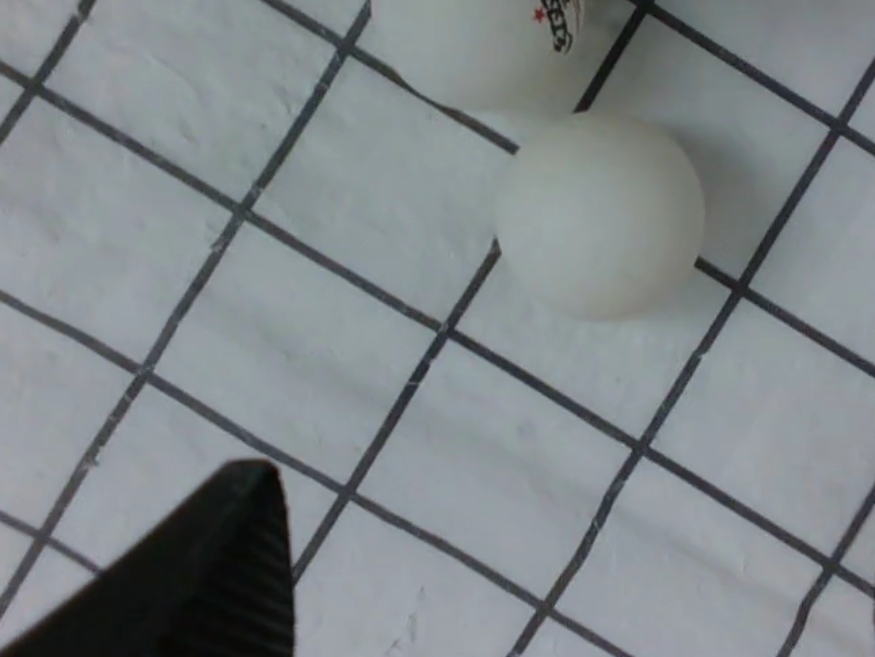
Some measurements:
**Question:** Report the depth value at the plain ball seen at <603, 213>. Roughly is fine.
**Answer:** around 23 centimeters

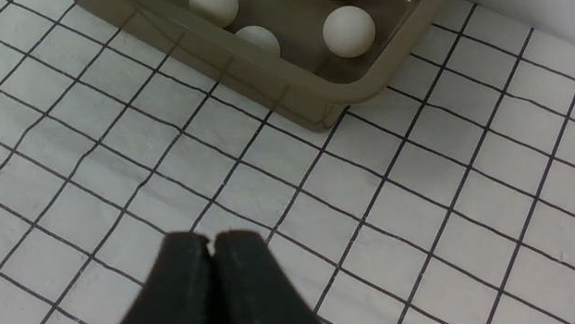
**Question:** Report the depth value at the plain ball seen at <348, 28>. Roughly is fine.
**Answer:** around 65 centimeters

